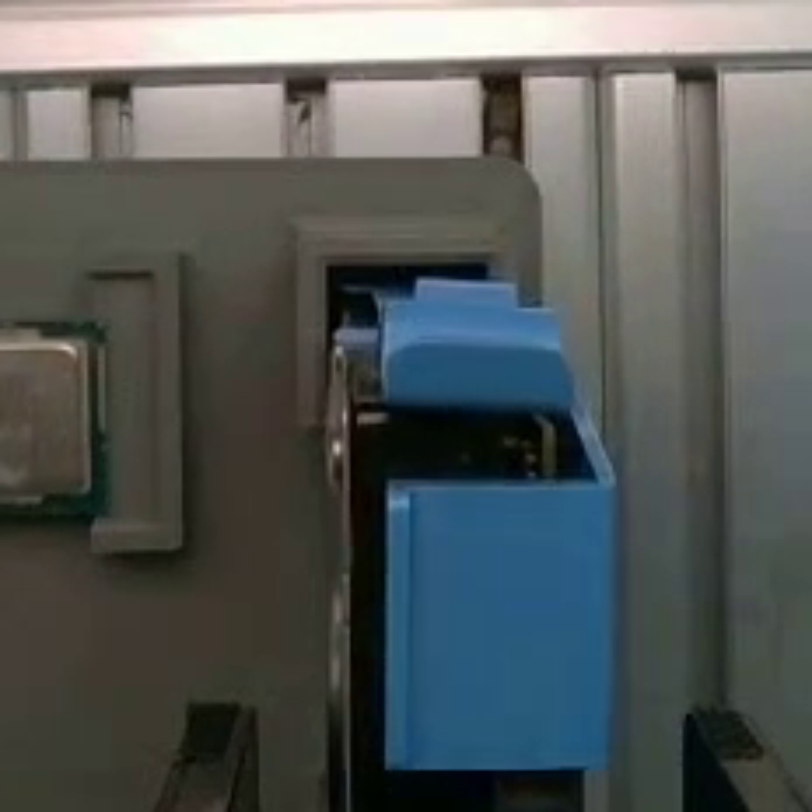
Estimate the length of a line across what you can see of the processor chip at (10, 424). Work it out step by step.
Physical size ≈ 3.7 cm
Edge pixels: (10, 323), (10, 516)
Apparent size = 516 - 323 = 193 px
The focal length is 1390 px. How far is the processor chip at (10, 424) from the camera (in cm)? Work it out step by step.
Distance = focal length × physical size / apparent size = 1390 × 3.7 / 193 = 26.6 cm
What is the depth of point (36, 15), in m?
0.282
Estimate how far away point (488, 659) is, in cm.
12.4
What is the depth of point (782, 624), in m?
0.287
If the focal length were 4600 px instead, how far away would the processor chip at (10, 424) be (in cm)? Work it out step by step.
Distance = focal length × physical size / apparent size = 4600 × 3.7 / 193 = 88.2 cm
